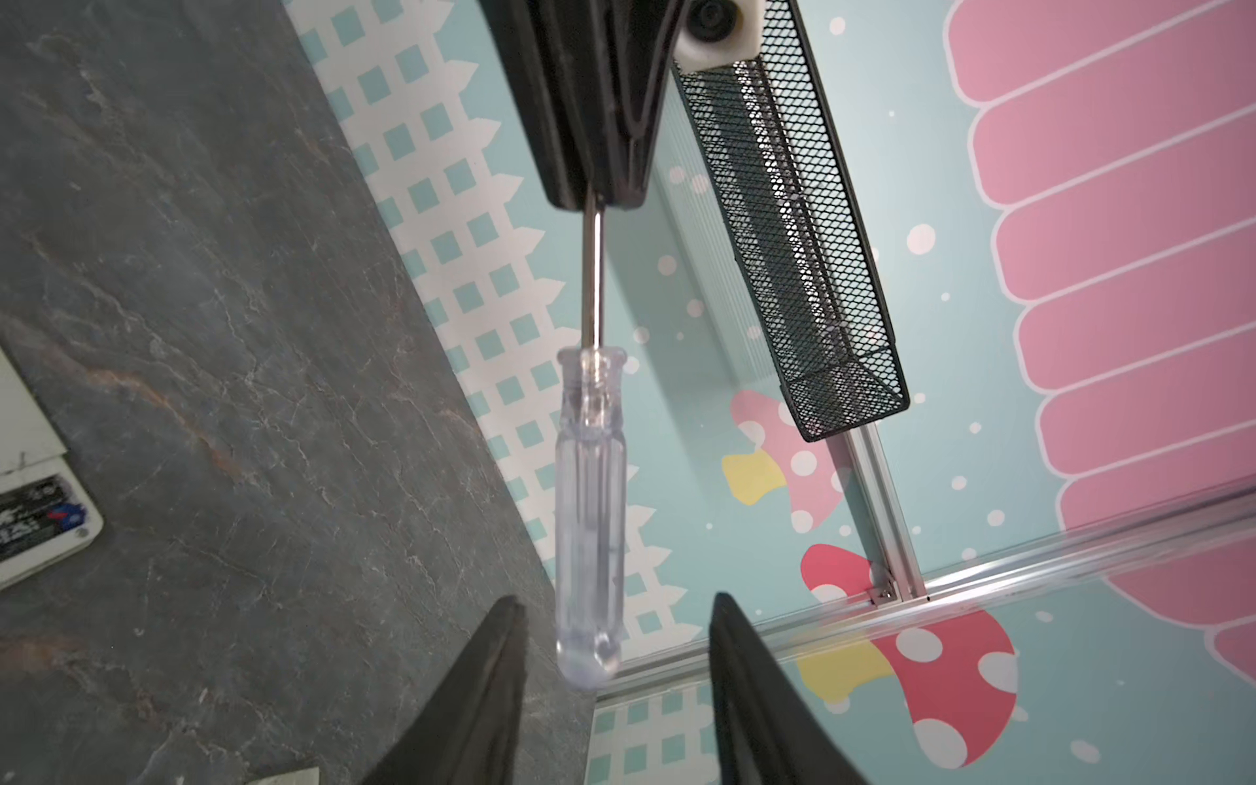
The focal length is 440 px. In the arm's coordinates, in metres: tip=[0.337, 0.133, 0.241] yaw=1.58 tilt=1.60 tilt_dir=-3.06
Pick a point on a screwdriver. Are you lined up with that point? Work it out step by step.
Screwdriver: at (591, 462)
Where the gripper would land if lowered vertically: (612, 626)
Offset right in the image ≈ -0.032 m
Offset up in the image ≈ 0.009 m
Image right, in the arm's axes = (cos(yaw), sin(yaw)) = (cos(1.58), sin(1.58)) = (-0.009, 1.000)
Image up, in the arm's axes = (-sin(yaw), cos(yaw)) = (-1.000, -0.009)
Move = offset right × image right + offset up × image up = -0.032 × (-0.009, 1.000) + 0.009 × (-1.000, -0.009) = (-0.009, -0.032) m
New position = tip + move = (0.337, 0.133) + (-0.009, -0.032) = (0.328, 0.101) m
Length of the move = √((-0.009)² + (-0.032)²) = 0.033 m
Lined up (within 0.02 m)? 0.033 ≥ 0.02, so no
